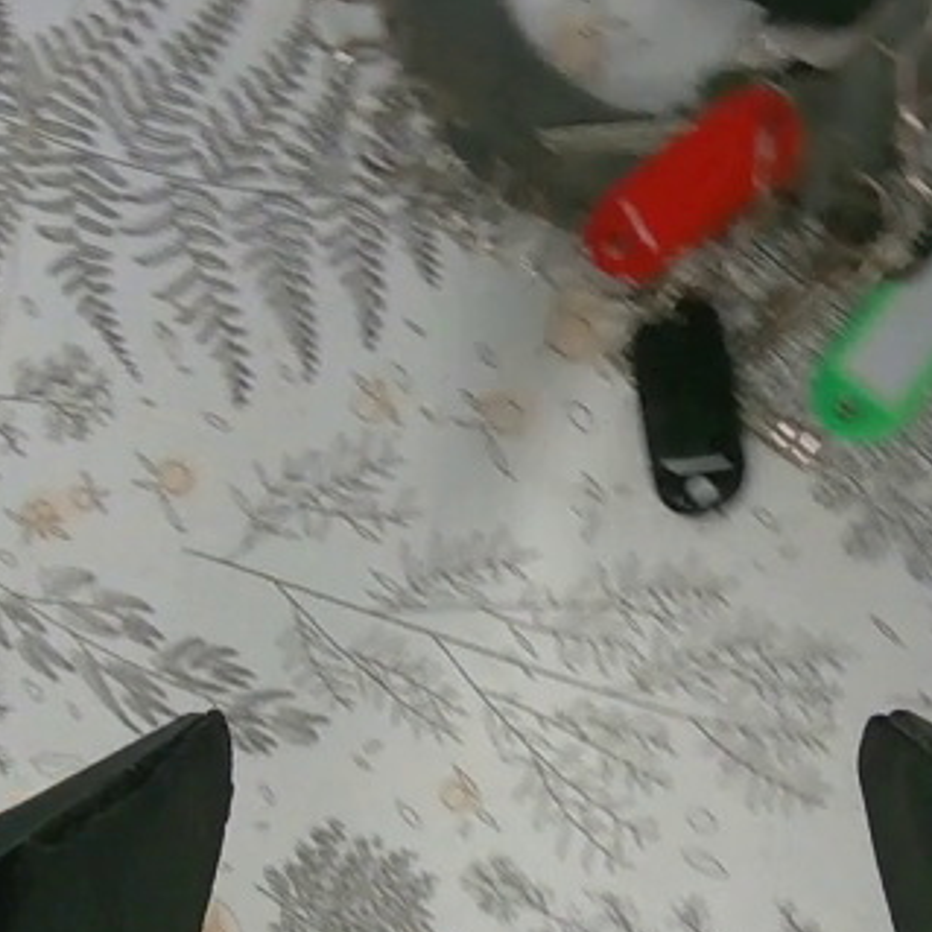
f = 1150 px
[request] Do you think the black key at pixel (682, 363) is narrow enough for the gripper fingers if they open to 1 cm? Yes or no?
[reply] no
[request] Direction in the image for moving the red key at pixel (676, 203) to the black key at pixel (682, 363)? Answer up or down.
[reply] down
[request] Is the red key at pixel (676, 203) broader than 3.6 cm? Yes or no?
[reply] no
[request] Which horizontal direction must the red key at pixel (676, 203) itself travel to be centred in the picture?
[reply] left
